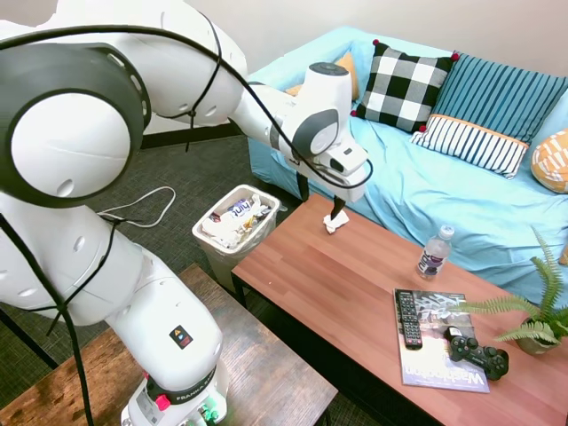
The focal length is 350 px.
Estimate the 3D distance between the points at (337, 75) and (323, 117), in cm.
7.4
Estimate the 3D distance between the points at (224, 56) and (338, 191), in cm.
42.5
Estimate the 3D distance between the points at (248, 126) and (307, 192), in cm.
28.1
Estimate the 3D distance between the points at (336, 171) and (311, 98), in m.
0.17
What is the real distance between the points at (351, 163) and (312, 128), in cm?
13.8
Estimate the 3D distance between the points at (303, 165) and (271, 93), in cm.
21.0
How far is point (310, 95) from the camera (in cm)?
55.4
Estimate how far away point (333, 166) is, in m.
0.66
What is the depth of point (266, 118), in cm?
56.7
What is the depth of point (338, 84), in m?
0.56
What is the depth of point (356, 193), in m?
0.69
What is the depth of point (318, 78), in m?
0.56
